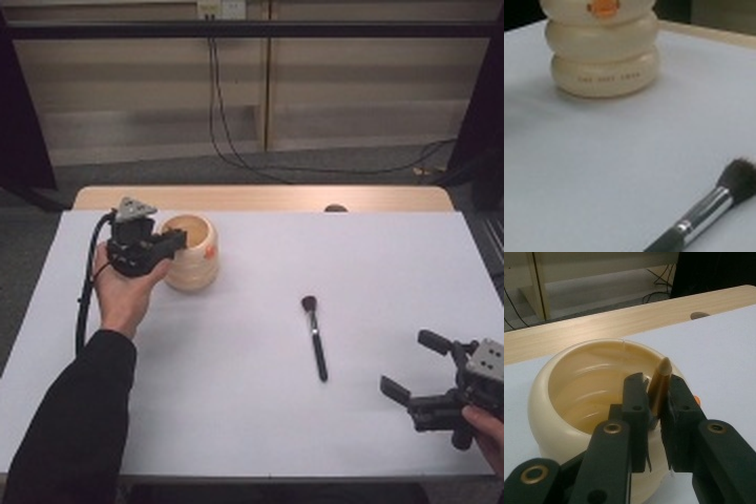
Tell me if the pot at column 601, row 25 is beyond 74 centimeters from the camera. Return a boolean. false
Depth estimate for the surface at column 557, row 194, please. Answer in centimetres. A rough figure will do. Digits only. 31
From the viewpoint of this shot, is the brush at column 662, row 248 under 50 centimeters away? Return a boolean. true
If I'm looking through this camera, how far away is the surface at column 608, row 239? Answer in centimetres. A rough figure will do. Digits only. 26
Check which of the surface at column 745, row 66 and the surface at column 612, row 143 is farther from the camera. surface at column 745, row 66
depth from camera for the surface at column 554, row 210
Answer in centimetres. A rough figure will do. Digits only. 29
